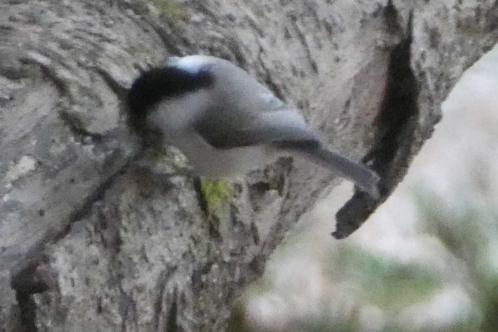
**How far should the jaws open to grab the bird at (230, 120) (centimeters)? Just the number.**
4.5

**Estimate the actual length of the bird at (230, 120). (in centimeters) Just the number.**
10.8

